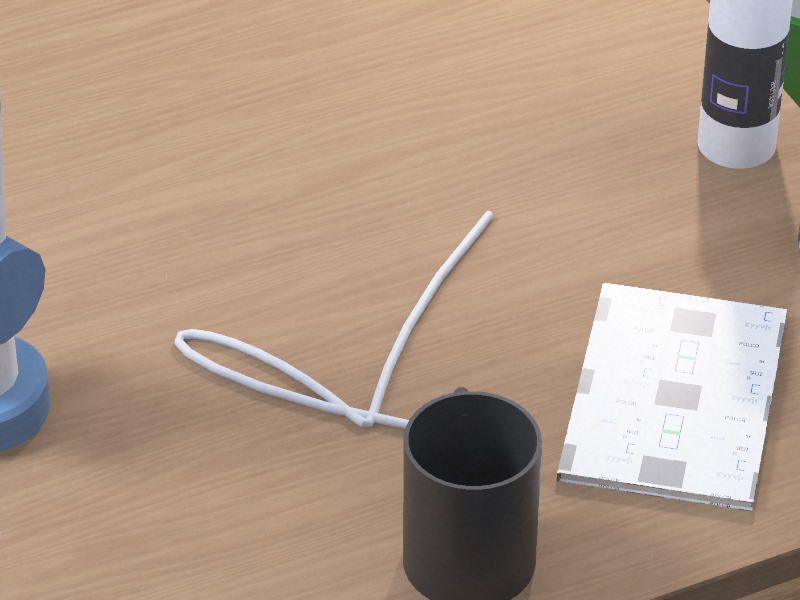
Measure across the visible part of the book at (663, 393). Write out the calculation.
True size: about 13.3 cm
Edges: (579, 380), (769, 410)
Size in the image = sqrt((769 - 579)^2 + (410 - 380)^2) = 192 px
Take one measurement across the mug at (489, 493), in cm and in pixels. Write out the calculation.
True size: about 8.6 cm
Edges: (403, 493), (538, 493)
Size in the image = 538 - 403 = 135 px
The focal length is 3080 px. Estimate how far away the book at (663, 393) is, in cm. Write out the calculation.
Depth = focal length * true size / size in the image = 3080 * 13.3 / 192 = 213.4 cm
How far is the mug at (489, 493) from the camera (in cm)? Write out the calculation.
Depth = focal length * true size / size in the image = 3080 * 8.6 / 135 = 196.2 cm
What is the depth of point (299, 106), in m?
2.386
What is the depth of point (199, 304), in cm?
222.0
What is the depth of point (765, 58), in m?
2.264
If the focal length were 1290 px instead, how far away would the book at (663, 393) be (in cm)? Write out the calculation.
Depth = focal length * true size / size in the image = 1290 * 13.3 / 192 = 89.4 cm
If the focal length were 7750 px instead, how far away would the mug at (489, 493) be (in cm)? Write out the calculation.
Depth = focal length * true size / size in the image = 7750 * 8.6 / 135 = 493.7 cm
